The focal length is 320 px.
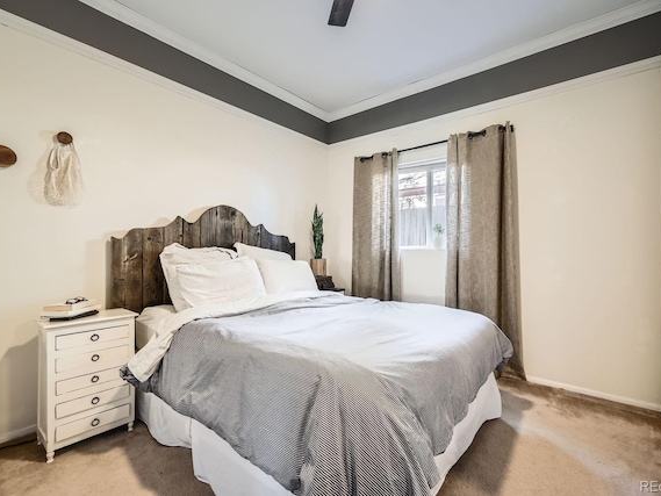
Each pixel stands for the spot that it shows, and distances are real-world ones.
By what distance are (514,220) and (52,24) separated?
3700mm

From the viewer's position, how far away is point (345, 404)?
1035mm

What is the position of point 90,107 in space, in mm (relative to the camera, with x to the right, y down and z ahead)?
(-1689, -991, 2310)

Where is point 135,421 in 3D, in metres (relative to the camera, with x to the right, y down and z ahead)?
(-1.30, 1.16, 2.18)

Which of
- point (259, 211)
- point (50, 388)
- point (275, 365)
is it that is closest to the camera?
point (275, 365)

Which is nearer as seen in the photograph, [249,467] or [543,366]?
[249,467]

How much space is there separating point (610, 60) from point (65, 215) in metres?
4.10

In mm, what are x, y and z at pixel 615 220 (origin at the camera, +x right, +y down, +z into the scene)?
(2166, -212, 2331)

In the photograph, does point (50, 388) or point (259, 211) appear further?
point (259, 211)

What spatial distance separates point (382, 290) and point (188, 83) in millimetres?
2770

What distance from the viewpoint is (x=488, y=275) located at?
2785 millimetres

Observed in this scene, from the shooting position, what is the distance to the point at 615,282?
233 cm

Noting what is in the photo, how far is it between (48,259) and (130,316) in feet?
2.18

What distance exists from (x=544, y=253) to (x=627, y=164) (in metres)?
0.86

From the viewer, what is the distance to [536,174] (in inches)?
106

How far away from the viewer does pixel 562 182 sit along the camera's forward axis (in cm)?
255

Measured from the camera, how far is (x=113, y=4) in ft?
7.63

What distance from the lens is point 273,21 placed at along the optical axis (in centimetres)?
248

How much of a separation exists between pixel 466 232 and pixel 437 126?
119 cm

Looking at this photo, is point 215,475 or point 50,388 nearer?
point 215,475

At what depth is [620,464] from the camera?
1.62 meters

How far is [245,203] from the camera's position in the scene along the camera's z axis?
130 inches

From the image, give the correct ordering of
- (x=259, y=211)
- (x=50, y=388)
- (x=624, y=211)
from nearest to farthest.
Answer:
(x=50, y=388) → (x=624, y=211) → (x=259, y=211)
